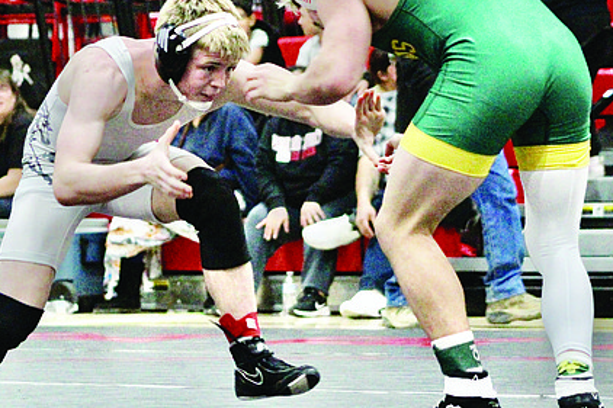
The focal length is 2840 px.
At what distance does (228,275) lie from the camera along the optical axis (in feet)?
22.9

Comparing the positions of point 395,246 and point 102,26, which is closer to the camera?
point 395,246

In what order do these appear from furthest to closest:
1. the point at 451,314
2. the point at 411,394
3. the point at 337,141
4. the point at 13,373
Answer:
the point at 337,141 → the point at 13,373 → the point at 411,394 → the point at 451,314

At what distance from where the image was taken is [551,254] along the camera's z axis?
621 centimetres

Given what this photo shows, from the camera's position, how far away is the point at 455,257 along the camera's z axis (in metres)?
14.2

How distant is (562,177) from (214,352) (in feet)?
15.1

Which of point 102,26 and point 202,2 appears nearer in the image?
point 202,2

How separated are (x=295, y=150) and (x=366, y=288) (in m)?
1.08

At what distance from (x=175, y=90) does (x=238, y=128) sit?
8.35 meters

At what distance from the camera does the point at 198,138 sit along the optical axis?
49.8ft

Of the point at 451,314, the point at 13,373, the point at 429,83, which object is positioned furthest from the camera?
the point at 429,83

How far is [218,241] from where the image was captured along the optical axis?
22.9ft

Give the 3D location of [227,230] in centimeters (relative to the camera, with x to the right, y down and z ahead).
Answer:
(-19, 6, 696)

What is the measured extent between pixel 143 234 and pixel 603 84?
2.94 meters

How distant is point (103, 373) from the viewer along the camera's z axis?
359 inches

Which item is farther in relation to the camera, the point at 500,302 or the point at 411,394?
the point at 500,302

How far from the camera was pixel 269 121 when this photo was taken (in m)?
15.1

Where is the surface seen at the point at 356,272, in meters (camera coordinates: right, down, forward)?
(0.26, 0.36, 15.02)

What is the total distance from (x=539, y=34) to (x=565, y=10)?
869 cm

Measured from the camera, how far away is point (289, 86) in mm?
6481

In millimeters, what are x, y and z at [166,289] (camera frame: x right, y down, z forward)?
(-793, 485, 16060)

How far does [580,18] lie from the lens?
14691 mm

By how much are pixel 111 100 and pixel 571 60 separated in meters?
1.18
